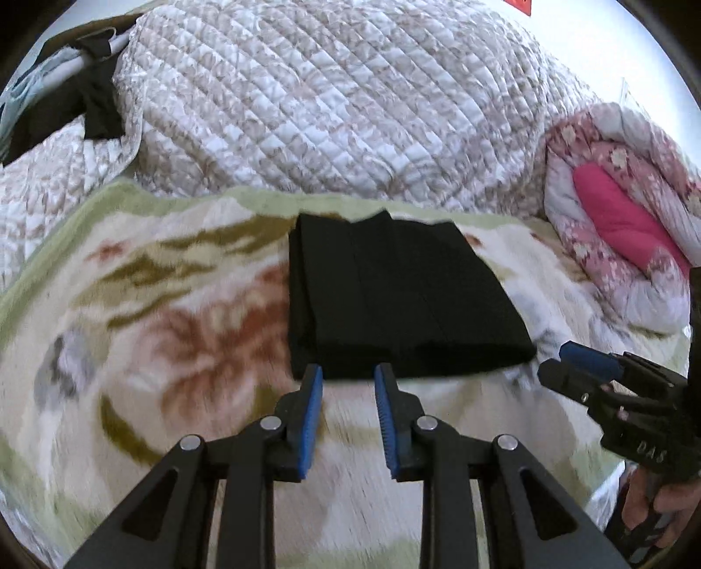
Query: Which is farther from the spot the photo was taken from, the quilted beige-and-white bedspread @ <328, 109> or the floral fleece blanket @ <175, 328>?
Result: the quilted beige-and-white bedspread
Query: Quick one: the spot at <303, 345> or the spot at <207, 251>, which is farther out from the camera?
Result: the spot at <207, 251>
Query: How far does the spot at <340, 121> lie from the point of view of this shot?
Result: 0.370 m
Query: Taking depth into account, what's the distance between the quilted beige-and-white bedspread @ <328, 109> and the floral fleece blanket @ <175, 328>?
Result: 0.391 m
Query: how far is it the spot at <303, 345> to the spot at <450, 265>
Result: 0.170 m
